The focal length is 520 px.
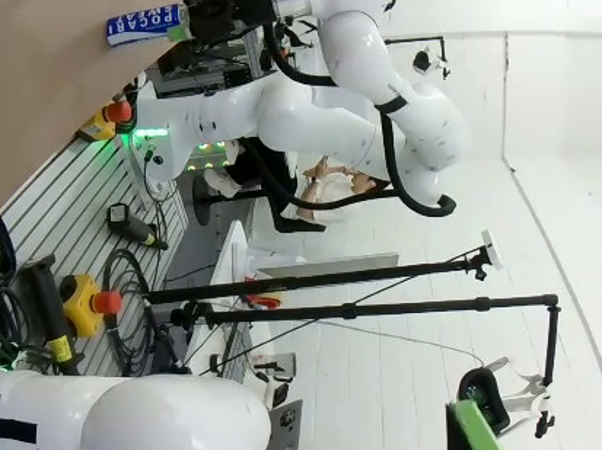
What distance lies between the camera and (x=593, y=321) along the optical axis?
110.77 inches

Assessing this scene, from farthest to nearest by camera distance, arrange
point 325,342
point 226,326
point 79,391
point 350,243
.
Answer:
point 350,243 → point 325,342 → point 226,326 → point 79,391

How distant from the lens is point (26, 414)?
1.323 ft

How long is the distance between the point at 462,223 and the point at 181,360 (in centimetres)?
322.8

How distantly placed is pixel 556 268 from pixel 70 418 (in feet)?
11.479

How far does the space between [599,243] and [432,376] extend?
1.811 metres

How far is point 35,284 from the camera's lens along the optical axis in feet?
2.358

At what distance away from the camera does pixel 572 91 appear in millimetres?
4408

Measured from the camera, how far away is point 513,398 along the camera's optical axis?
116.1cm

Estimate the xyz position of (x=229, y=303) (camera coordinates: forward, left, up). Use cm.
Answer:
(150.5, 20.8, -22.7)

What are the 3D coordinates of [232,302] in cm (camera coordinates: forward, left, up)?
(152.2, 20.2, -22.5)

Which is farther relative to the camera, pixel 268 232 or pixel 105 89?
pixel 268 232

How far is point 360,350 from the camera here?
293.9cm

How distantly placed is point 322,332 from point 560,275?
165.0 centimetres

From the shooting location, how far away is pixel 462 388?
1.142 metres

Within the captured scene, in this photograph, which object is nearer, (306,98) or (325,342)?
(306,98)

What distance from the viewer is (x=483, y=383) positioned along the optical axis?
1.120 metres

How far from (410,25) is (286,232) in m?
2.164

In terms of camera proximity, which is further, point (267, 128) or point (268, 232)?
point (268, 232)

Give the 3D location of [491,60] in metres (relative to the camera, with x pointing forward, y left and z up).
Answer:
(4.449, -1.727, 1.533)

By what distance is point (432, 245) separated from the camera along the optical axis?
3811mm

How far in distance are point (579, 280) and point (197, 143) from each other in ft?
9.497

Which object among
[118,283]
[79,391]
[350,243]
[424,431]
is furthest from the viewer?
[350,243]
